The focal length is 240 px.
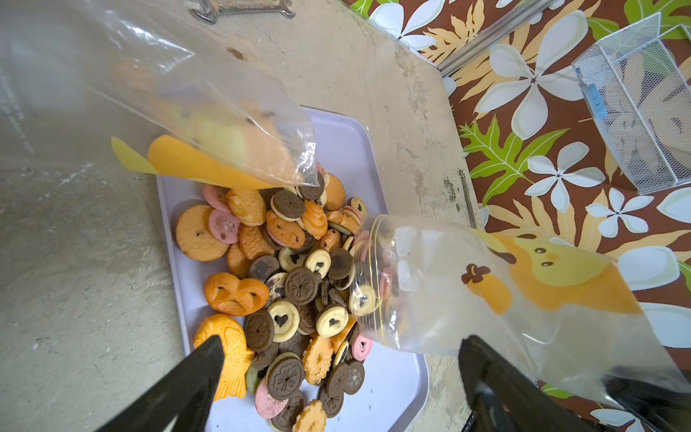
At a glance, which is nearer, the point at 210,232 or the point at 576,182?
the point at 210,232

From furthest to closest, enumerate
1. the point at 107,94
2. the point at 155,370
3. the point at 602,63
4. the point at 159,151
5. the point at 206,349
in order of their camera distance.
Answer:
the point at 602,63, the point at 155,370, the point at 159,151, the point at 107,94, the point at 206,349

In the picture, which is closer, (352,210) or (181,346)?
(181,346)

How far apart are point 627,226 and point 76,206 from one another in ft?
2.796

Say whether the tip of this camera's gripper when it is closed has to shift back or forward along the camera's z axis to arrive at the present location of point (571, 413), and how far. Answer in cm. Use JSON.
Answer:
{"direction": "back", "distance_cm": 3.4}

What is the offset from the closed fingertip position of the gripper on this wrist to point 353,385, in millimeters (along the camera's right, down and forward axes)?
(10, 123, 166)

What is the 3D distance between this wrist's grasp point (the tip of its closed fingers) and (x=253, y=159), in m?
0.113

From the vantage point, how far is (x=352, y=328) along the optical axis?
0.251 meters

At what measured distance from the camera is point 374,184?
1.202 ft

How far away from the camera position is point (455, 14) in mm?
577

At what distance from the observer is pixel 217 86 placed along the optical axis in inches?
5.04

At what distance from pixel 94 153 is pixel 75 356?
0.123 meters

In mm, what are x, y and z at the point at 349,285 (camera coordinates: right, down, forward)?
(6, 65, 234)

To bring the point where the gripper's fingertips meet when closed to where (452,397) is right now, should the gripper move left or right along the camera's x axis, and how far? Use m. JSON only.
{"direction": "right", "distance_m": 0.174}

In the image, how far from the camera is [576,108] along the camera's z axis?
0.556 m

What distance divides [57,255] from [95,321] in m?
0.044

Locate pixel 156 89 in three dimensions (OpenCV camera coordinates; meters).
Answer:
(-0.090, -0.056, 0.116)

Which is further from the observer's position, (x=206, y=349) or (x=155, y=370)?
(x=155, y=370)

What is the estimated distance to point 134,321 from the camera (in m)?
0.164

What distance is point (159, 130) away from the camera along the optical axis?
134 millimetres

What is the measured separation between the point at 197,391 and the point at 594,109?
2.310 ft

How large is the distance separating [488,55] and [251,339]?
852 mm

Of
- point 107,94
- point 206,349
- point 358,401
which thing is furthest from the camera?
point 358,401

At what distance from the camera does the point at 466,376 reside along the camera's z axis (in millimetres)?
94

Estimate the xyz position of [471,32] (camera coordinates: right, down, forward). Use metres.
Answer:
(0.342, -0.453, 0.647)

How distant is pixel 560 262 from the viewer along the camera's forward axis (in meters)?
0.175

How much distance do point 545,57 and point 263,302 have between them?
806 mm
